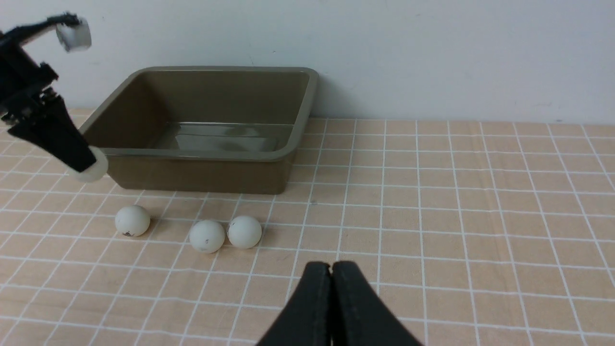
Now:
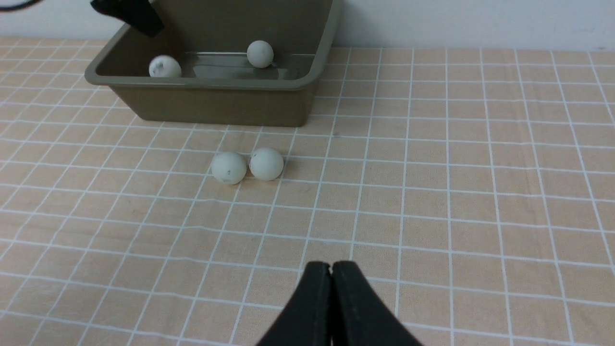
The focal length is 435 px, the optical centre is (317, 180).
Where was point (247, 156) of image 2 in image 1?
[225, 224]
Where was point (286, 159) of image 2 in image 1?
[264, 227]
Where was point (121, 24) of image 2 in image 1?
[107, 95]
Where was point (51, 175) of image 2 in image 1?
[26, 244]
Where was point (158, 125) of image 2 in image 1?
[138, 193]
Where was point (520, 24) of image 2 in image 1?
[483, 99]
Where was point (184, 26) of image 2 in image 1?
[168, 98]
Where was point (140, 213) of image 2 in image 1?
[115, 284]
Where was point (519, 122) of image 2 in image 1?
[487, 190]
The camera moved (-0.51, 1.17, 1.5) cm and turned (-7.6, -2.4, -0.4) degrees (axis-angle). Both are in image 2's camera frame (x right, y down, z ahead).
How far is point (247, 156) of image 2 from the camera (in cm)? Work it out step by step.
In image 1: (225, 224)
Lens distortion: small
Corrected for the turn = (225, 224) rotated by (7.6, 2.4, 0.4) degrees = (244, 165)
Parallax in y = 165 - 156 = 9 px, too small to triangulate
Depth ~ 55.2 cm
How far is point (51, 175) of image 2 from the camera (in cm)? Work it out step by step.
In image 1: (26, 244)
Lens distortion: small
Corrected for the turn = (26, 244) rotated by (7.6, 2.4, 0.4) degrees = (54, 183)
Parallax in y = 183 - 175 = 8 px, too small to triangulate
Depth ~ 57.3 cm
